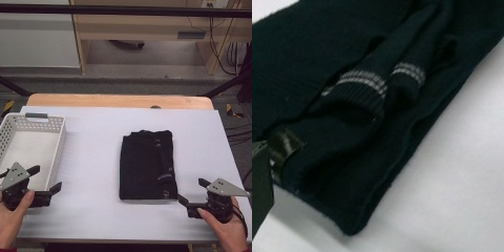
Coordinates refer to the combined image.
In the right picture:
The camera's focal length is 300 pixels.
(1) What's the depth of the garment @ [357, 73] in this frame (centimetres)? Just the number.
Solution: 15.8
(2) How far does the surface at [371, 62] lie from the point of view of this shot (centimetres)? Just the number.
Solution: 16.4
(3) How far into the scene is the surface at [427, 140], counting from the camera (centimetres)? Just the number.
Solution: 18.6
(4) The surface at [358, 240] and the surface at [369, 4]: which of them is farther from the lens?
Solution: surface at [369, 4]
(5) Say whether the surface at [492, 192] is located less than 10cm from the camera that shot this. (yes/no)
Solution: no
